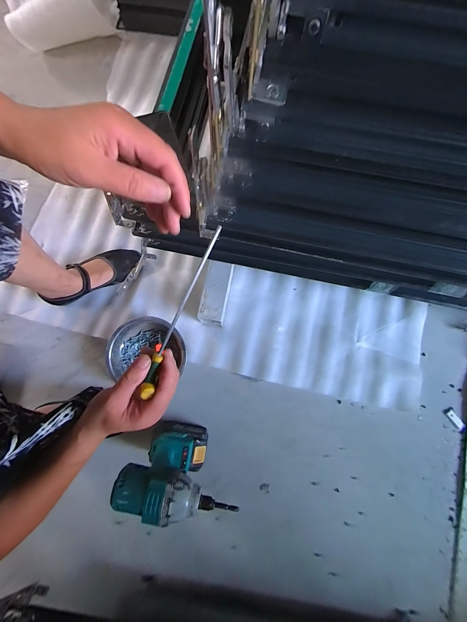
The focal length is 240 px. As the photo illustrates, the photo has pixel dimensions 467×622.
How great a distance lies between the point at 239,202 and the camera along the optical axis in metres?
0.333

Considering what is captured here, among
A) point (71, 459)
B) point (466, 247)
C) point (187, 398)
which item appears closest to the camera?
point (71, 459)

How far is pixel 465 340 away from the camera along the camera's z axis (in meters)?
0.645

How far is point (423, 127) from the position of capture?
21.0 centimetres

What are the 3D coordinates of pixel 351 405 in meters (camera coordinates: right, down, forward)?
(0.292, 0.236, 0.605)

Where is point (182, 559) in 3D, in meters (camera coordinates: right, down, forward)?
(-0.106, 0.514, 0.503)

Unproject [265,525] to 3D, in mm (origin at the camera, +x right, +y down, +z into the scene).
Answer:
(69, 459, 521)

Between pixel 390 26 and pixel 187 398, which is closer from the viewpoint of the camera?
pixel 390 26

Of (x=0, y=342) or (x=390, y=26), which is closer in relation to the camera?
(x=390, y=26)

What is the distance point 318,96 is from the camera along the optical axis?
0.677 feet

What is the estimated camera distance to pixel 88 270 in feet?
1.947

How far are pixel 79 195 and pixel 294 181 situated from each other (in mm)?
693

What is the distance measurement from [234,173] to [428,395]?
2.301 ft

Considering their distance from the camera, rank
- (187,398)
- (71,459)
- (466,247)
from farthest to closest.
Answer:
(187,398) > (466,247) > (71,459)

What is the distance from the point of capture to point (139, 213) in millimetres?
445

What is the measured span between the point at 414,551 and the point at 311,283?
2.152ft

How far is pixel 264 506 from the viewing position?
546 millimetres

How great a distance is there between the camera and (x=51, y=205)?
697 mm

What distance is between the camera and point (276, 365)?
0.604 m

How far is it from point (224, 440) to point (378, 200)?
573mm

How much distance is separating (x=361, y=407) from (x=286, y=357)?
224mm

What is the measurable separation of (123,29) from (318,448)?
4.793 feet

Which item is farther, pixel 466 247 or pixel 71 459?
pixel 466 247
